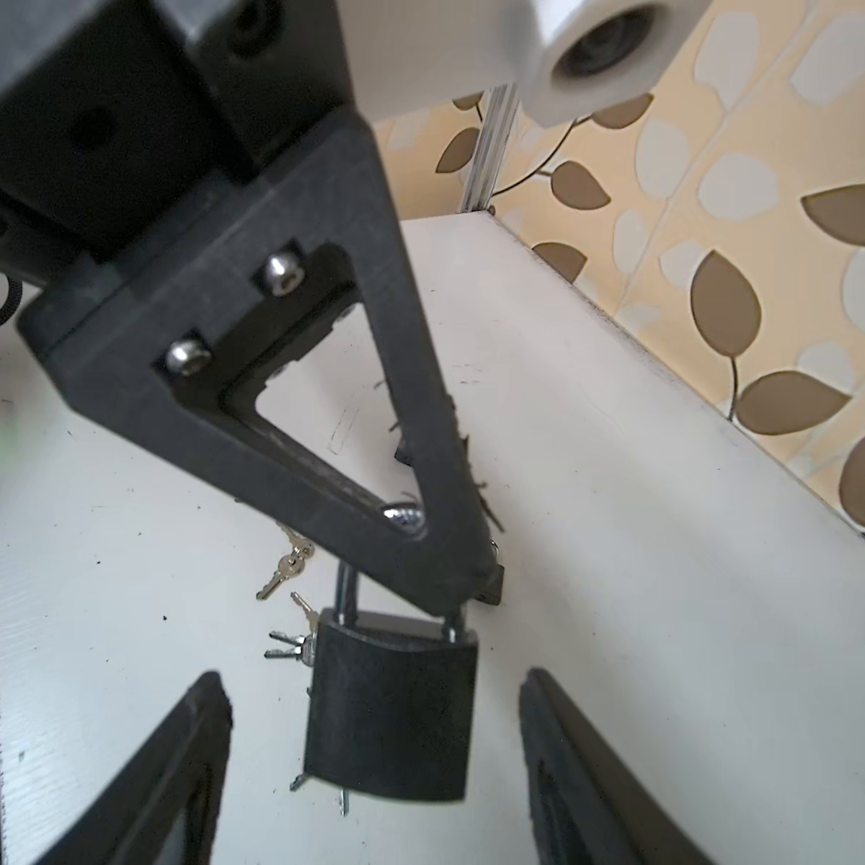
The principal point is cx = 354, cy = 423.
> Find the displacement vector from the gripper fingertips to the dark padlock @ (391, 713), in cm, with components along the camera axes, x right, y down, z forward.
(0.4, 0.0, -0.5)
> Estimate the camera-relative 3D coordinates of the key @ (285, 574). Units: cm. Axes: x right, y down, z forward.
(-6.7, 10.6, 35.5)
